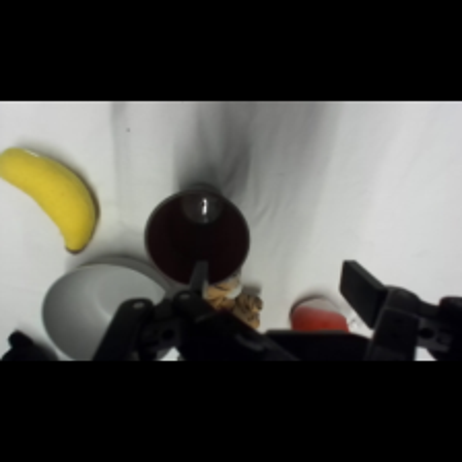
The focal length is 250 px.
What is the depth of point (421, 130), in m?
0.32
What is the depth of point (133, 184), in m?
0.33
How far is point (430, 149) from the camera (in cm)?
33.3
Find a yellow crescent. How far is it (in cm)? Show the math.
Pixel: (60, 199)
Opposite edges: (39, 203), (76, 170)
Size in pixels = √((76 - 39)² + (203 - 170)²) = 50 px
Physical size ≈ 5.6 cm
Distance from the camera = focal length · physical size / size in pixels = 250 · 5.6 / 50 = 28.0 cm
